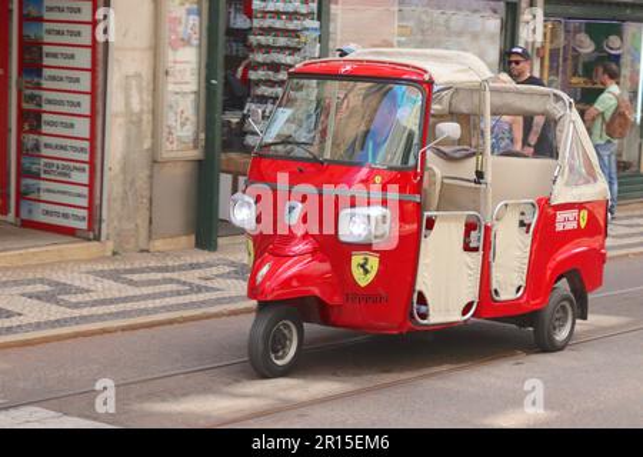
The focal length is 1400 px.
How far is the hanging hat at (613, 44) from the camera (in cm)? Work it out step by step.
Edges: (612, 34), (612, 54)
Actual span ≈ 29.5 cm
Apparent span = 54 − 34 = 20 px
Distance = focal length × actual span ÷ apparent span = 1400 × 29.5 ÷ 20 = 2065.0 cm
